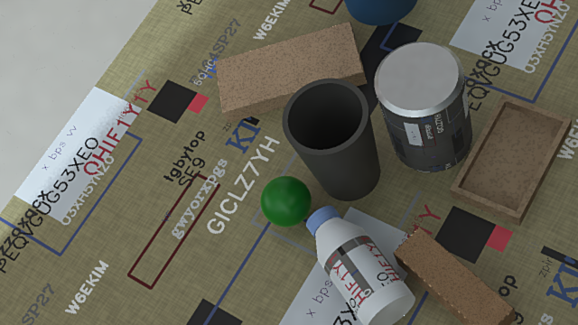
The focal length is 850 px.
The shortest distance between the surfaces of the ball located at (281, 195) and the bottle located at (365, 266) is 1 cm.
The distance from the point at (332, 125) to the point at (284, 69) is 10 cm.
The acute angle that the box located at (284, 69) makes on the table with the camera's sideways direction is 10°.
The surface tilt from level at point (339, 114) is 86°.
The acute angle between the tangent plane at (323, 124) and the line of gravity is 4°.
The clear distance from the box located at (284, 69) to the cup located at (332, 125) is 6 cm.
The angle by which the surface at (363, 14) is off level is 87°.
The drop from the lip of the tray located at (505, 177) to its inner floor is 1 cm.
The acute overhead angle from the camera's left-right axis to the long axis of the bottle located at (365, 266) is 58°.
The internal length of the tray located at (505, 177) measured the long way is 10 cm.
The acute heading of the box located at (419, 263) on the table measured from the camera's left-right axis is 48°.
